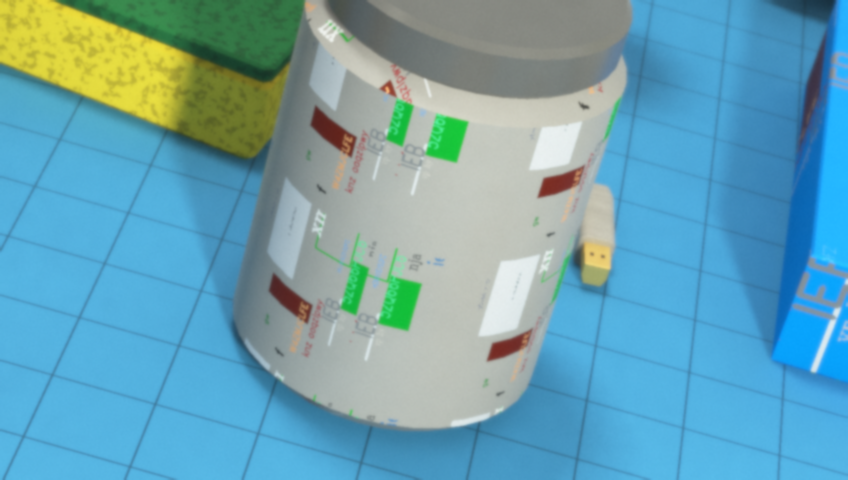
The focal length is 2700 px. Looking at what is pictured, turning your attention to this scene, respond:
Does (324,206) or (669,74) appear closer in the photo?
(324,206)

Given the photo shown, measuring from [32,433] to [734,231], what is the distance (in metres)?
0.267

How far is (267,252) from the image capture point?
726 mm

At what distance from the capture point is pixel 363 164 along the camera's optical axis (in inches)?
27.12

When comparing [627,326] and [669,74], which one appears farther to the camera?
[669,74]

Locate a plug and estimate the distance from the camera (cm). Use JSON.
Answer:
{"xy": [596, 237], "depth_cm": 82.1}

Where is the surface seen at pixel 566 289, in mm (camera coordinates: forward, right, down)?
(814, 43, 15)

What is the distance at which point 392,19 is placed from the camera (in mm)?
672

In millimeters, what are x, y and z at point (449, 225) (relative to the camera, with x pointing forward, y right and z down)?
(692, 7, -4)

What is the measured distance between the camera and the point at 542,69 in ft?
2.211

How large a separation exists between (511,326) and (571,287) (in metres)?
0.097

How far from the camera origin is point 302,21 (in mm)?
705

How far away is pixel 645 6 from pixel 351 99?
31.9cm

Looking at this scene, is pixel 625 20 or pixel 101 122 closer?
pixel 625 20

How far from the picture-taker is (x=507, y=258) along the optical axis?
2.308 ft

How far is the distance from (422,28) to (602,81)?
56 mm

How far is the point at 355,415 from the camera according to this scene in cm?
72.6

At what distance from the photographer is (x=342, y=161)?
0.692m
